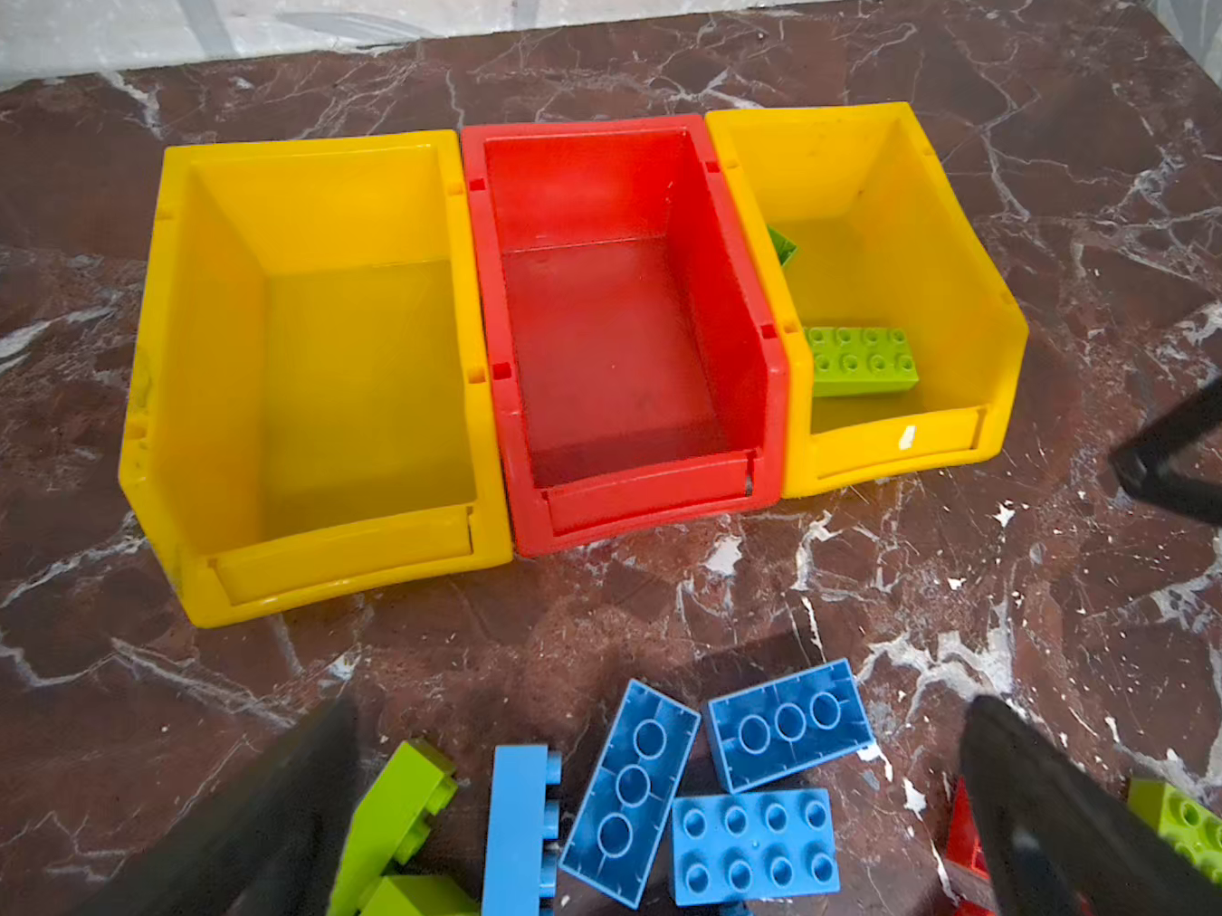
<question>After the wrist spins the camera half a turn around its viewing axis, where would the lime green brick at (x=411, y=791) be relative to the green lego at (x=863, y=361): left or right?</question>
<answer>Right</answer>
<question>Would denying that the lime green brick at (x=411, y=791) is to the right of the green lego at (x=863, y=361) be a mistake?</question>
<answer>No</answer>
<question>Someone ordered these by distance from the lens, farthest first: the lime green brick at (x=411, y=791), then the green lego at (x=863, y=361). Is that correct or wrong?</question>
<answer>Wrong</answer>
